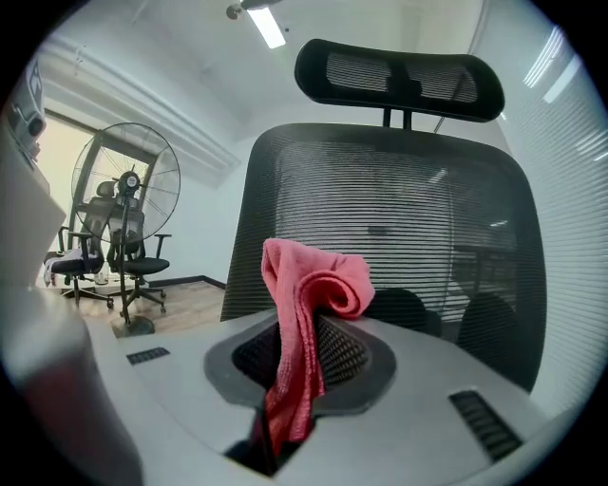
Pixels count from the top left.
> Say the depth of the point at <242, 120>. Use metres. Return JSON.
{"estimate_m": 2.174}
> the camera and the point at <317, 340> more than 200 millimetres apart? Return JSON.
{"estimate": false}
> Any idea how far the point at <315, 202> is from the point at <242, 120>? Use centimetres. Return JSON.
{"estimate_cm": 330.0}
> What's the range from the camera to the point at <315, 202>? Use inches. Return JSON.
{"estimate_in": 6.9}
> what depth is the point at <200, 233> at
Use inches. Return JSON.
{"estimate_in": 81.3}
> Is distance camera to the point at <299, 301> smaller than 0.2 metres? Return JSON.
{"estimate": true}
